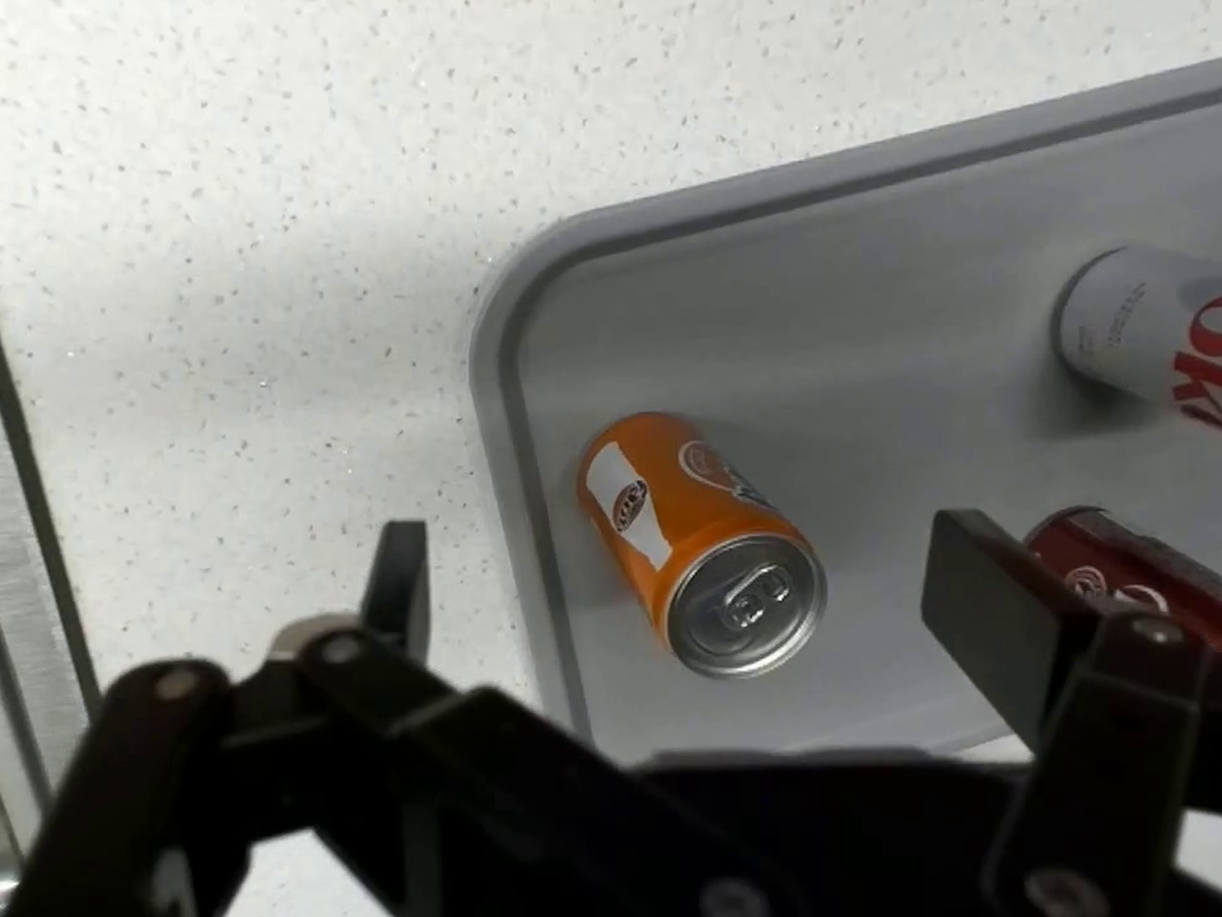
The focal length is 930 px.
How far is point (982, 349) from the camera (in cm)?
39.5
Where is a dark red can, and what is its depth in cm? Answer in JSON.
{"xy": [1146, 573], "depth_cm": 38.7}
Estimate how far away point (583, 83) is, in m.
0.324
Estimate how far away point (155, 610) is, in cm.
37.0
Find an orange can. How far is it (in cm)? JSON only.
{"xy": [685, 548], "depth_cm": 29.0}
